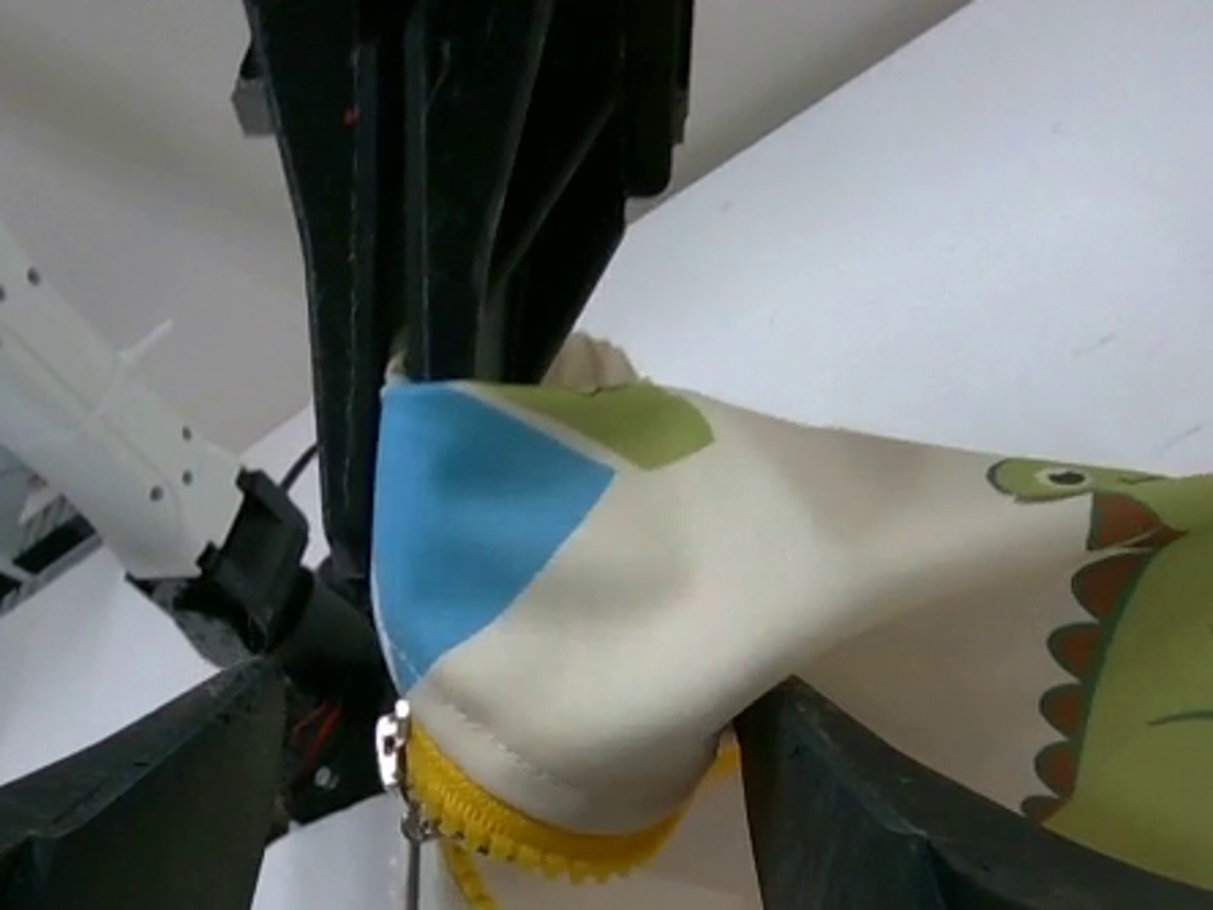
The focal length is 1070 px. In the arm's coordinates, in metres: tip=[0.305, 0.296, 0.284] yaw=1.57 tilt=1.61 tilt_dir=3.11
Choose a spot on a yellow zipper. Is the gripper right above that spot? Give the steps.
Yellow zipper: pixel (451, 810)
Spot straight below the gripper: (508, 679)
Gap right in the picture ≈ -0.003 m
Gap up in the picture ≈ -0.022 m
Picture right, in the arm's axes = (cos(yaw), sin(yaw)) = (cos(1.57), sin(1.57)) = (0.001, 1.000)
Picture up, in the arm's axes = (-sin(yaw), cos(yaw)) = (-1.000, 0.001)
Move = gap right × picture right + gap up × picture up = -0.003 × (0.001, 1.000) + (-0.022) × (-1.000, 0.001) = (0.022, -0.003) m
Target = tip + move = (0.305, 0.296) + (0.022, -0.003) = (0.327, 0.293) m
Length of the move = √(0.022² + (-0.003)²) = 0.022 m
Lined up (within 0.02 m)? 0.022 ≥ 0.02, so no
